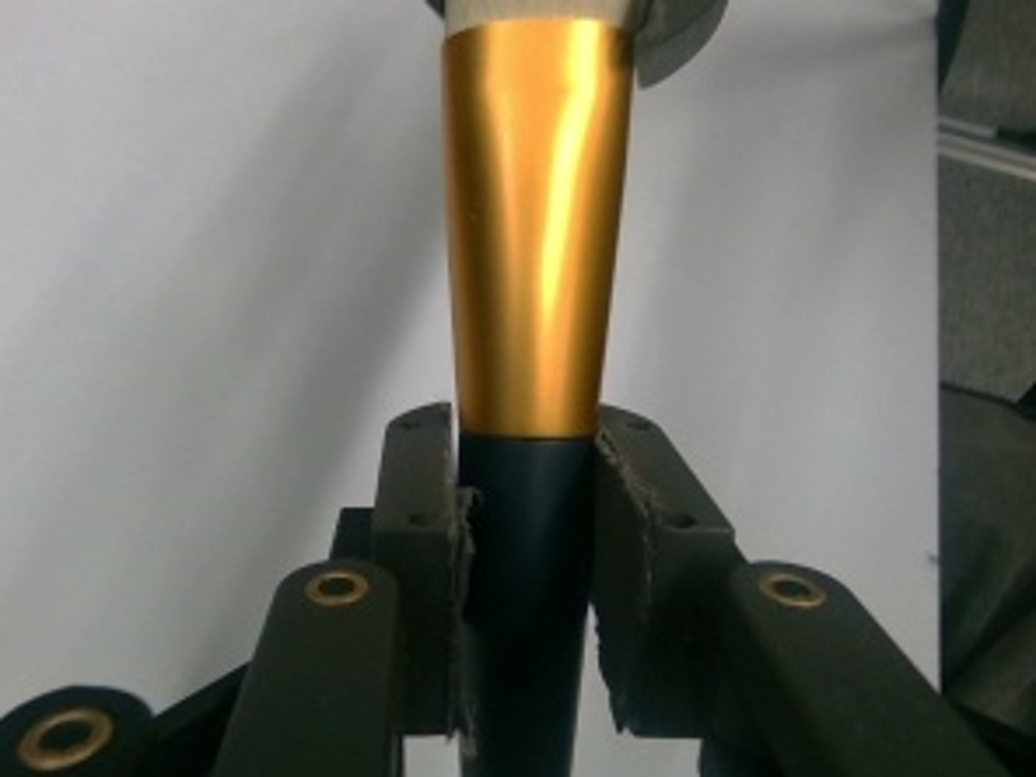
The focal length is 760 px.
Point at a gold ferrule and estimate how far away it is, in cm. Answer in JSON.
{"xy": [537, 75], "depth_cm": 7.5}
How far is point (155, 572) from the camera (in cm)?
17.9
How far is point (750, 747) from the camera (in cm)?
6.6
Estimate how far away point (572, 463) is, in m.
0.09
